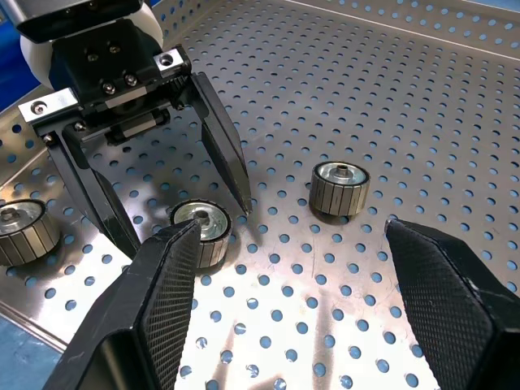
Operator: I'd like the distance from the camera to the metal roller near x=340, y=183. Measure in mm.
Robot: Roughly 199 mm.
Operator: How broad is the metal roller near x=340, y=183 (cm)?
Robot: 3.4 cm or so.
